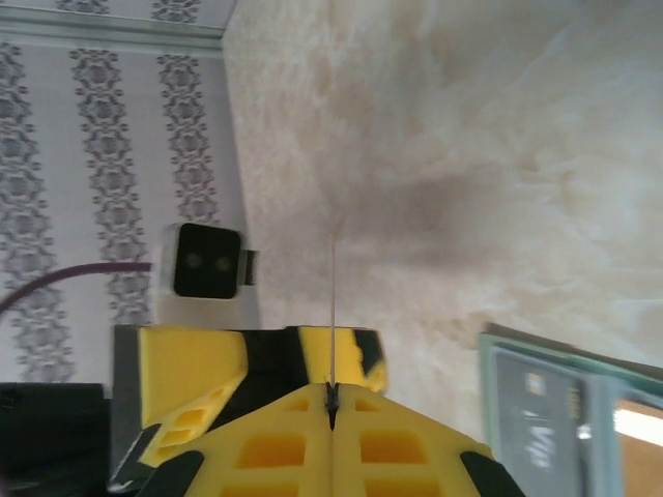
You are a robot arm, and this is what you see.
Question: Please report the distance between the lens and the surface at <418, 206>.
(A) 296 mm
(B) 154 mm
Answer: (A)

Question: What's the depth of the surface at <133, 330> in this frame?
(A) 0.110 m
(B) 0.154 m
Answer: (B)

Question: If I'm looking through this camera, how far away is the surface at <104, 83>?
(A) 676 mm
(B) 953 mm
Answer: (A)

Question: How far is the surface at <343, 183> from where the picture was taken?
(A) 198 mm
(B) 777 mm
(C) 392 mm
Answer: (C)

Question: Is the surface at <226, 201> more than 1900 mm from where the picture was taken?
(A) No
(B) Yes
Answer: (A)

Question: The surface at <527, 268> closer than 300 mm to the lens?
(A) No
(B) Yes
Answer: (B)

